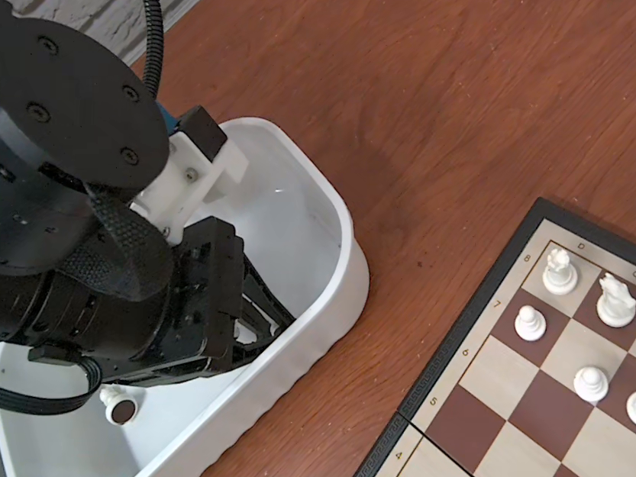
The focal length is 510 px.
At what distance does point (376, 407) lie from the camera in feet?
1.006

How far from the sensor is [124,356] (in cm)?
25.4

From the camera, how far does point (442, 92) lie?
0.384 metres

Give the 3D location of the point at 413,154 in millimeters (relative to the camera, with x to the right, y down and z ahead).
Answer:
(71, -57, 372)

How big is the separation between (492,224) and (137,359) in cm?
21.7

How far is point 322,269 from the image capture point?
0.363 m

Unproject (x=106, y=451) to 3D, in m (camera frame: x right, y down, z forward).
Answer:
(-0.140, 0.135, 0.368)

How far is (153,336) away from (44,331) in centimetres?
4.6

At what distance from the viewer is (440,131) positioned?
37.0cm

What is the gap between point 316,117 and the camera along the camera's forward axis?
0.430 m

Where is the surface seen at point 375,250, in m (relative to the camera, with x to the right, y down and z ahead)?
(0.041, 0.008, 0.352)

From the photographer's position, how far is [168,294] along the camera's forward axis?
0.257 metres

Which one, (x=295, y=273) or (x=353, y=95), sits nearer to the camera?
(x=295, y=273)

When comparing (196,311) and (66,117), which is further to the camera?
(196,311)

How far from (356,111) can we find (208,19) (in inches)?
8.90

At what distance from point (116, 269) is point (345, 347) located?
6.40 inches

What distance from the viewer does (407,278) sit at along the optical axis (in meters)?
0.333

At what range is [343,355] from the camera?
0.330m

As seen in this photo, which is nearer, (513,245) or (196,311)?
(196,311)

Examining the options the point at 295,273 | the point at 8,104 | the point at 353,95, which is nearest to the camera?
the point at 8,104

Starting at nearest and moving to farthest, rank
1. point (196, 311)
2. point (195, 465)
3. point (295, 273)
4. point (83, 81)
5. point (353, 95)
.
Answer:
point (83, 81), point (196, 311), point (195, 465), point (295, 273), point (353, 95)

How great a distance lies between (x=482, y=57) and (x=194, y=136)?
8.66 inches

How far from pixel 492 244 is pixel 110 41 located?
1.694 ft
